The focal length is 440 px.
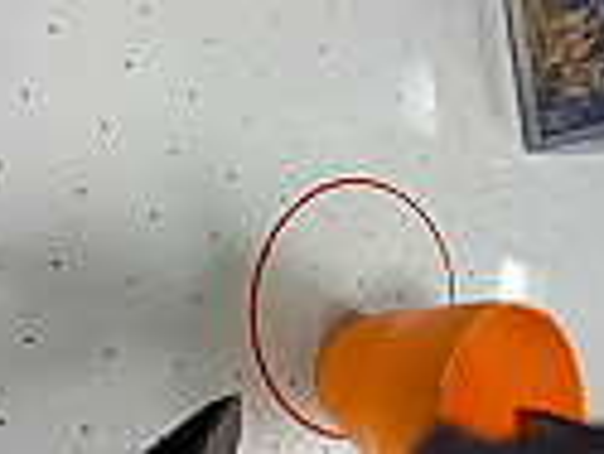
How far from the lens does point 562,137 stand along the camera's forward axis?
10.48 inches

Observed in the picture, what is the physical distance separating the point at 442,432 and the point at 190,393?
12.4 cm

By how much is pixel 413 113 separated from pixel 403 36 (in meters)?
0.043

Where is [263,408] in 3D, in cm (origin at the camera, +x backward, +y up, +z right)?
(-17.9, -7.4, -1.6)

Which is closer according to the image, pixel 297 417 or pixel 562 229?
pixel 297 417

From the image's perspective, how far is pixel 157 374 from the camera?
0.522ft

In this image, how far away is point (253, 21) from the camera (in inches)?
7.56

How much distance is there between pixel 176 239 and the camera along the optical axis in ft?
0.546

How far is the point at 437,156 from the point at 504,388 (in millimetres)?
124

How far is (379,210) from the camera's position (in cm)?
21.9

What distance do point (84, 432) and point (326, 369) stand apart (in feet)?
0.299

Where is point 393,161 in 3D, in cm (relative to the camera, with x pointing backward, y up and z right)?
(-22.7, 3.4, 4.7)

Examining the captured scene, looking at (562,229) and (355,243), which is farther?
(562,229)

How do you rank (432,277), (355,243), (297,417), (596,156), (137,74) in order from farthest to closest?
(596,156)
(432,277)
(355,243)
(297,417)
(137,74)

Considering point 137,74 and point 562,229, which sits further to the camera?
point 562,229

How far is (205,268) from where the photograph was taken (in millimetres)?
171

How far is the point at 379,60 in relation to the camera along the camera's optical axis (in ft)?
0.749

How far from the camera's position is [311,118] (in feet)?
0.667

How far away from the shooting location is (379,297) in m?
0.215

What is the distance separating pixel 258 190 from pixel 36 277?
0.087m

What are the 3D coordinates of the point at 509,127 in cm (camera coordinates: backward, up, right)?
(-28.0, 6.3, 13.2)

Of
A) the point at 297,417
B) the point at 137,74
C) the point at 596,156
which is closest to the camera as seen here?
the point at 137,74

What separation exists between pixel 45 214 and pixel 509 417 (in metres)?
0.190
